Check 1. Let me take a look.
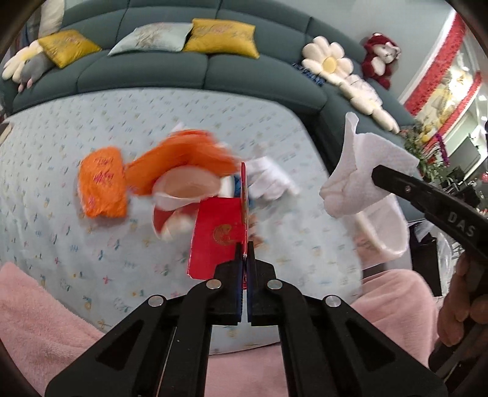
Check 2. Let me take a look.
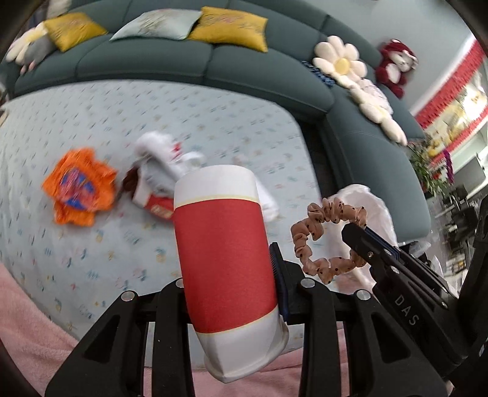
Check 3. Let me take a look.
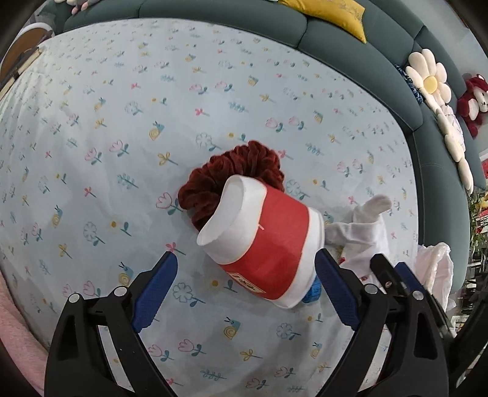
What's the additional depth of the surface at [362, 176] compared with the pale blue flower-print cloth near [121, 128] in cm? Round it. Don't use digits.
Five centimetres.

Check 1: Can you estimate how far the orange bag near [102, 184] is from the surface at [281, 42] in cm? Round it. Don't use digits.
One hundred forty-seven centimetres.

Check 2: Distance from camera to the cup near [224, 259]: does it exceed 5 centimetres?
Yes.

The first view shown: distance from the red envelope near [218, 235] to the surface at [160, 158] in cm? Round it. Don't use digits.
Nine centimetres.

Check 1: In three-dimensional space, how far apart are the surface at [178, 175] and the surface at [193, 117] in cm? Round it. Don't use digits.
Twenty-nine centimetres.

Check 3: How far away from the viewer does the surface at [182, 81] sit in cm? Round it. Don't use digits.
Eighteen centimetres.

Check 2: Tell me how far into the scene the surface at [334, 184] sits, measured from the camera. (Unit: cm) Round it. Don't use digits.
Ninety-five centimetres.

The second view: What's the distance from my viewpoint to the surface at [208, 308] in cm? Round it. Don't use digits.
Six centimetres.

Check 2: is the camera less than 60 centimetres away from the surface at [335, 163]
No.

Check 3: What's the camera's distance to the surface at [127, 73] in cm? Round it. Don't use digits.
Seventeen centimetres.

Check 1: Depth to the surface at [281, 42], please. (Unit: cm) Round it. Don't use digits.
One hundred two centimetres.

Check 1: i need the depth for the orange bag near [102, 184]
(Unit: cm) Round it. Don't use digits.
Twenty-two centimetres.

